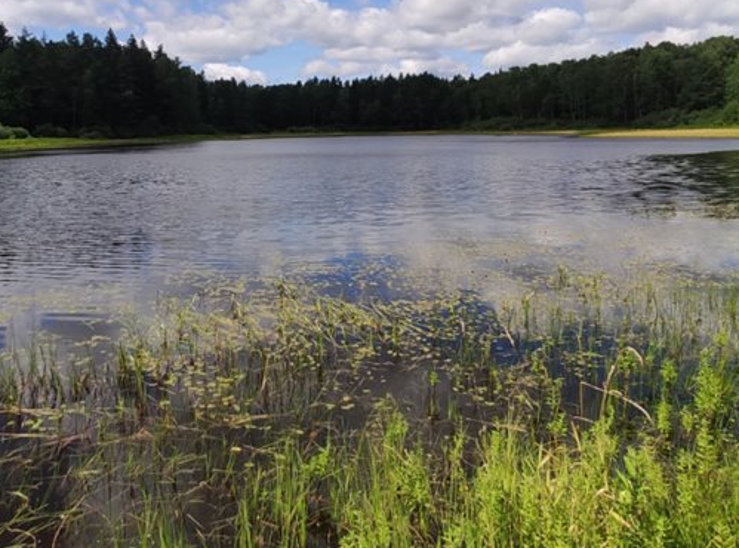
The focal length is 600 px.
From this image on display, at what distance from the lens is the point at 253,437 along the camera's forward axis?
290 inches

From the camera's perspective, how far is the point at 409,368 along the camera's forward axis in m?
9.48

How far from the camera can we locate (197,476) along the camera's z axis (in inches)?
258

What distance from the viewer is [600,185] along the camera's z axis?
34947 millimetres

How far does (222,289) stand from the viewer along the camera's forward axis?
13.6m

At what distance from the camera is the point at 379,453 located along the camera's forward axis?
6.90m

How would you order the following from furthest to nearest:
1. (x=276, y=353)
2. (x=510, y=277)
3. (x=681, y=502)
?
(x=510, y=277)
(x=276, y=353)
(x=681, y=502)

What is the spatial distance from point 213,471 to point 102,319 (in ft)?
20.6

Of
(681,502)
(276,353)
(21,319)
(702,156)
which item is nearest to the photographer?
(681,502)

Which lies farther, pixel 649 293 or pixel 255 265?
pixel 255 265

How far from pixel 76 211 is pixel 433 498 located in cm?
2469

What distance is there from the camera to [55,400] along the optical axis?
804cm

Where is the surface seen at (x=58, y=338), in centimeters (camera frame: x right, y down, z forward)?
(-559, 112, 1047)

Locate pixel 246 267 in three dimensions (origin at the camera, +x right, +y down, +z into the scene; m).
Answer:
(-3.33, -0.25, 15.78)

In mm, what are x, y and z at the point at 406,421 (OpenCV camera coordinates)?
(343, 1644, 7743)

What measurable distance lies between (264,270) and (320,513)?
986cm

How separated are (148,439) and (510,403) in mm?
4397

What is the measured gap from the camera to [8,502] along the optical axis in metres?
5.97

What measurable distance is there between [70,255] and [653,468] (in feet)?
53.6

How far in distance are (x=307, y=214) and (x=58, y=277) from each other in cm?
1173

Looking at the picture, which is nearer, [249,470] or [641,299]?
[249,470]

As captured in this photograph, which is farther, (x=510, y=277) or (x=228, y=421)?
(x=510, y=277)

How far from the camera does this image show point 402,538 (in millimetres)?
4973
